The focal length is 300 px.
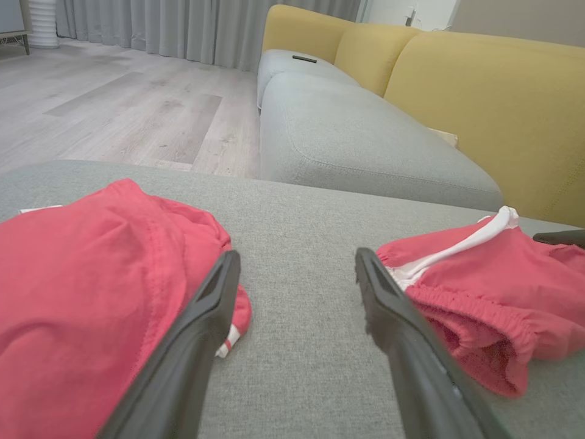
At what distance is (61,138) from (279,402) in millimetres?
1436

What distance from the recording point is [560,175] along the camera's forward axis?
64.3 cm

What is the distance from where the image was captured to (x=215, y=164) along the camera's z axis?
124.2 centimetres

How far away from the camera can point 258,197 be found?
0.353 metres

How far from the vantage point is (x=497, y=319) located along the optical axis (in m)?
0.165

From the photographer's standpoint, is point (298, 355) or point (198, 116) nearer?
point (298, 355)

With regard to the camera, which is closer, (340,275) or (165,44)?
(340,275)

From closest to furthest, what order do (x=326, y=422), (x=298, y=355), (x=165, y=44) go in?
(x=326, y=422) → (x=298, y=355) → (x=165, y=44)

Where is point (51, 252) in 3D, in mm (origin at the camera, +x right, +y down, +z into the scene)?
(-128, 18, 156)

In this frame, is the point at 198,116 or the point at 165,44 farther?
the point at 165,44

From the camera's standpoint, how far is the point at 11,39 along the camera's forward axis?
2.332 m

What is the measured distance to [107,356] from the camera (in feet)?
0.404

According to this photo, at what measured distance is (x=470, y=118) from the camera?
0.930 metres

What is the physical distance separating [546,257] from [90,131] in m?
1.559

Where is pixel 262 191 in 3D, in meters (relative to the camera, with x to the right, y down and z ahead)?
(-0.038, -0.035, 0.378)

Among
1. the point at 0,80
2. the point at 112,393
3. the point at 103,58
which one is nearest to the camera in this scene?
the point at 112,393

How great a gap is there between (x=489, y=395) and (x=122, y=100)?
2039 millimetres

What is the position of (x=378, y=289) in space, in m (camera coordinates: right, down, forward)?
(0.024, 0.020, 0.084)

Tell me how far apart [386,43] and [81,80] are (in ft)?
6.031

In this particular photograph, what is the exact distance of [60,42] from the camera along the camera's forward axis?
2.732m

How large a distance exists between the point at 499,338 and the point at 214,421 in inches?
6.66

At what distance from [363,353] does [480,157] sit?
2.881 ft

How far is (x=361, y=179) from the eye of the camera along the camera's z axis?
625 millimetres
